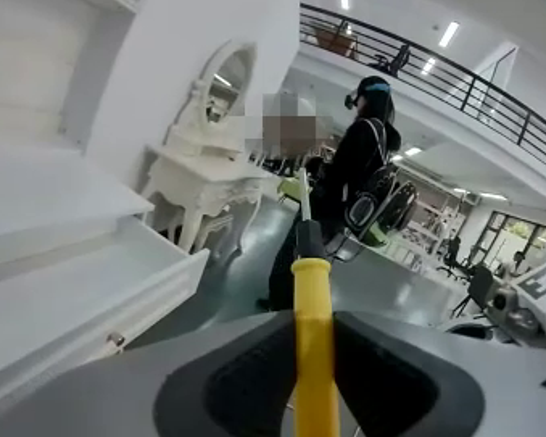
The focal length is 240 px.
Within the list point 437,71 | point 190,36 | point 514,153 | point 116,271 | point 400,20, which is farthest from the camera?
point 400,20

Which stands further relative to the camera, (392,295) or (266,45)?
(392,295)

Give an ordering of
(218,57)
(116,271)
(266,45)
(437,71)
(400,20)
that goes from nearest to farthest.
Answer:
(116,271), (218,57), (266,45), (437,71), (400,20)

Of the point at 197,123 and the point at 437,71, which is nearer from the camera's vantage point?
the point at 197,123

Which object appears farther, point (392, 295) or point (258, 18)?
point (392, 295)

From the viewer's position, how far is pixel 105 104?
713 millimetres

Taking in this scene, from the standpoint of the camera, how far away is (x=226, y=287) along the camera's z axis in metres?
1.74

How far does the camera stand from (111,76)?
26.27 inches

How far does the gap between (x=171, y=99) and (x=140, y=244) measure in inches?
37.44

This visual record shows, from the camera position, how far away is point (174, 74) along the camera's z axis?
3.779ft

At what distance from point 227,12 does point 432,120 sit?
3483mm

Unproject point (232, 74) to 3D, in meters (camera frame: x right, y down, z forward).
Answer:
(-0.328, -1.047, 1.626)

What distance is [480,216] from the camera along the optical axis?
4675mm

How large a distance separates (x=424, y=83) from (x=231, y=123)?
337.9cm

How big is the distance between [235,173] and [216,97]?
0.59m

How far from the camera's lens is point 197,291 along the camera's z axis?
5.181ft

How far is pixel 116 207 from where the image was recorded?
1.949 feet

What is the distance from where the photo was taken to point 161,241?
0.64m

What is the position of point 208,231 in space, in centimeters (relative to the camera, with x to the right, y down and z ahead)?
(-42.1, 8.6, 159.8)

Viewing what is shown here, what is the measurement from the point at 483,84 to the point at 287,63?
3.56 metres

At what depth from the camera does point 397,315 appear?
237.1cm

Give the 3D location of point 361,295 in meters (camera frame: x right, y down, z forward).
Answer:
(0.955, 0.878, 2.520)

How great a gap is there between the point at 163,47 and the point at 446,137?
411.3cm
